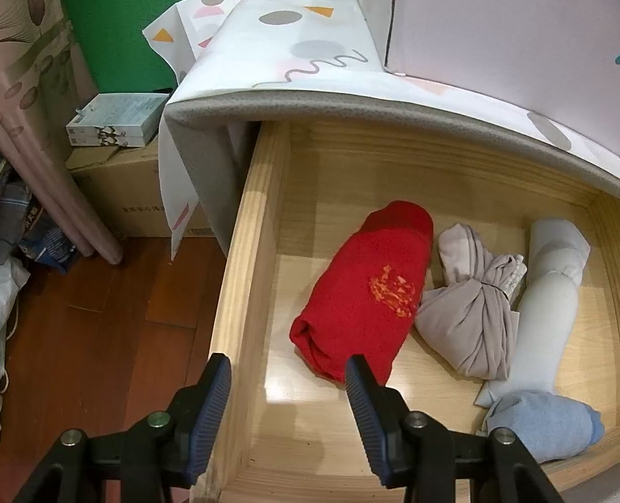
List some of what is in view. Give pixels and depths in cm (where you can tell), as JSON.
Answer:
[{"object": "white roll", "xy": [546, 303], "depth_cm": 15.9}, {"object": "red roll", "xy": [362, 293], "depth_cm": 16.7}, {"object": "light blue roll", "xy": [546, 422]}, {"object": "wooden drawer", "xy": [242, 253], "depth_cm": 14.9}]

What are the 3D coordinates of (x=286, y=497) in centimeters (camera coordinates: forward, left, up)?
(9.9, 0.8, -10.4)

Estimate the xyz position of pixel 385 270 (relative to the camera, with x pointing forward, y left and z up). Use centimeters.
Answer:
(17.3, -4.3, -1.1)

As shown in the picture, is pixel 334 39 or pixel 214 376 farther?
pixel 334 39

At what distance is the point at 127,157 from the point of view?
0.41 m

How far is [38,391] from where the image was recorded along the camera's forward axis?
408 mm

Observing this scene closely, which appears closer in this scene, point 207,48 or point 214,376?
point 214,376

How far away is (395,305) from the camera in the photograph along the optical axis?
0.17 metres

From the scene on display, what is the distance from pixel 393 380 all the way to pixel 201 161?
6.97 inches

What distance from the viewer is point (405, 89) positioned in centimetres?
11.9

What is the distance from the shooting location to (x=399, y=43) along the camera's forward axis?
0.370 ft

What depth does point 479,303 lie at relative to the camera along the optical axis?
0.17 m

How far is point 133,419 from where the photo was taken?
41.1 centimetres

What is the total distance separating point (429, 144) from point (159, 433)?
0.933 feet

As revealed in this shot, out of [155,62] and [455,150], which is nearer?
[455,150]

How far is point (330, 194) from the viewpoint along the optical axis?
254 millimetres

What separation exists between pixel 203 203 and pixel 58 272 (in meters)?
0.64

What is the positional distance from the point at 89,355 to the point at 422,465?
0.63 meters
